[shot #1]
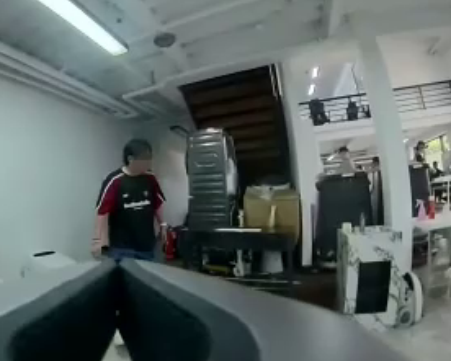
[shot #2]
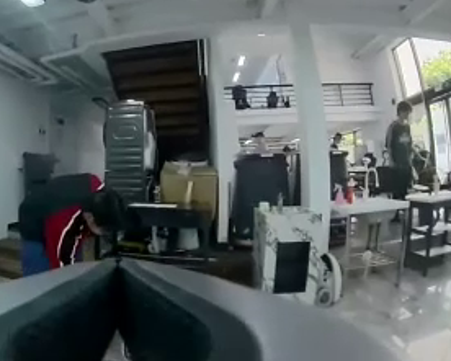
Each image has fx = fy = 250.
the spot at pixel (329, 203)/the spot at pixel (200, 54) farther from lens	the spot at pixel (200, 54)
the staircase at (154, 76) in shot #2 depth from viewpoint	11.1 feet
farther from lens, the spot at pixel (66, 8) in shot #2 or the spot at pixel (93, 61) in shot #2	the spot at pixel (93, 61) in shot #2
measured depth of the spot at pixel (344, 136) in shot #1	30.2 feet
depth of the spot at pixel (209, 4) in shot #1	7.1 feet
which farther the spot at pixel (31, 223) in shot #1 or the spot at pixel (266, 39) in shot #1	the spot at pixel (266, 39) in shot #1
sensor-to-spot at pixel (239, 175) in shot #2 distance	10.0 feet
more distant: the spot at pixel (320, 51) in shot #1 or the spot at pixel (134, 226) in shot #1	the spot at pixel (320, 51) in shot #1
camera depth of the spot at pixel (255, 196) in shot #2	9.9 feet
